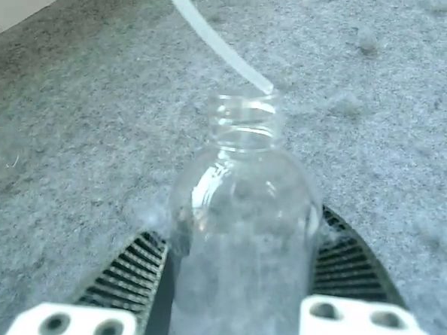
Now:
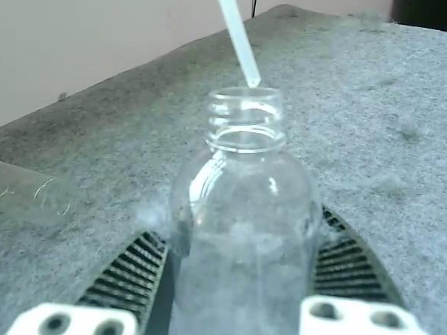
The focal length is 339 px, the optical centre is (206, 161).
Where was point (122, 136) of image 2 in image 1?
[68, 74]
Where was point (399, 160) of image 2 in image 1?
[356, 78]
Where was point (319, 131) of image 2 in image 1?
[277, 52]
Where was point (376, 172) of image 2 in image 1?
[333, 92]
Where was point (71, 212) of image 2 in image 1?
[22, 163]
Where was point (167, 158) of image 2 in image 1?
[119, 95]
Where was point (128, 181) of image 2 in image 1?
[80, 124]
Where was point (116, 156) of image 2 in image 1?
[64, 97]
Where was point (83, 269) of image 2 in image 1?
[42, 219]
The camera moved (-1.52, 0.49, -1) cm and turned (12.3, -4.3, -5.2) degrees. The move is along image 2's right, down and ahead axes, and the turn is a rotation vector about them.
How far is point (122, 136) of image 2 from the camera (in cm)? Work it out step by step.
Match in image 1: (68, 74)
Lens distortion: small
Without the rotation = (68, 74) rotated by (-12.3, 4.3, 5.2) degrees = (106, 140)
Parallax in x = 106 - 122 = -16 px
Pixels from centre = 106 - 206 = -100 px
Depth = (focal length * move right - pixels from centre * move ahead) / parallax = (339 * (-1.52) - (-100) * (-1)) / (-16) = (-515.28 - 100) / (-16) = -615.28 / (-16) = 38.5 cm
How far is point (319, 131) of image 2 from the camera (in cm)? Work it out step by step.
Match in image 1: (277, 52)
Lens distortion: small
Without the rotation = (277, 52) rotated by (-12.3, 4.3, 5.2) degrees = (307, 135)
Parallax in x = 307 - 319 = -12 px
Pixels from centre = 307 - 206 = 101 px
Depth = (focal length * move right - pixels from centre * move ahead) / parallax = (339 * (-1.52) - 101 * (-1)) / (-12) = (-515.28 - (-101)) / (-12) = -414.28 / (-12) = 34.5 cm
